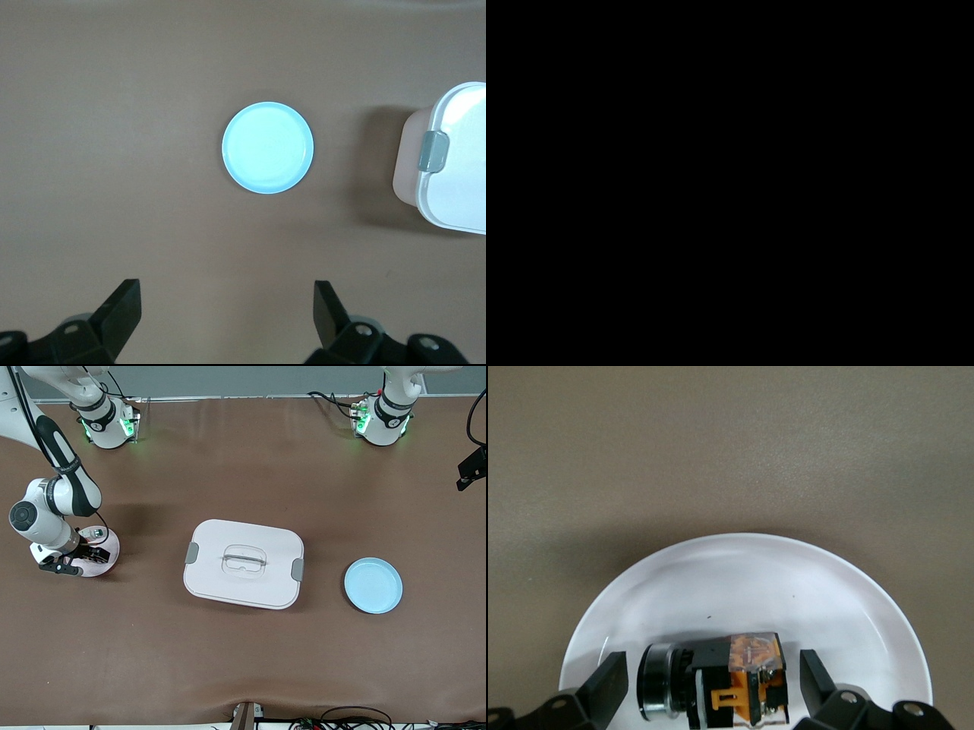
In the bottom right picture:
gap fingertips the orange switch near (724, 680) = 3.8 cm
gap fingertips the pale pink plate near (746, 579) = 5.0 cm
